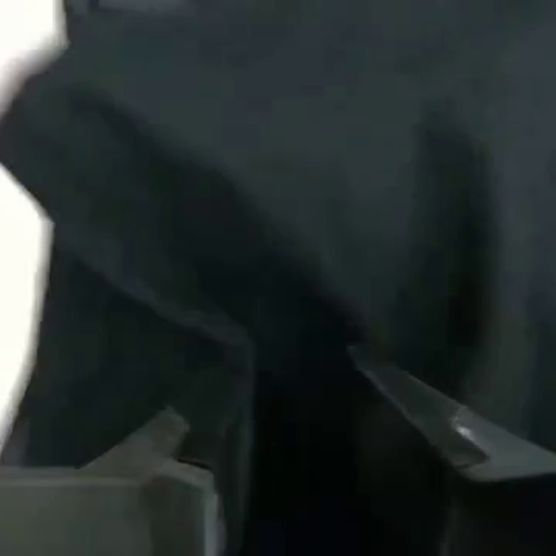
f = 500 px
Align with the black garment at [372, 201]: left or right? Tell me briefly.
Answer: Right, no doubt.
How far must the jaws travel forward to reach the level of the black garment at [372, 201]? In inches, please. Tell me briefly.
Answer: Still 1 inch.
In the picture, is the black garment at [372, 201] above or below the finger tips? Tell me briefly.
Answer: The black garment at [372, 201] appears above the finger tips in the picture.
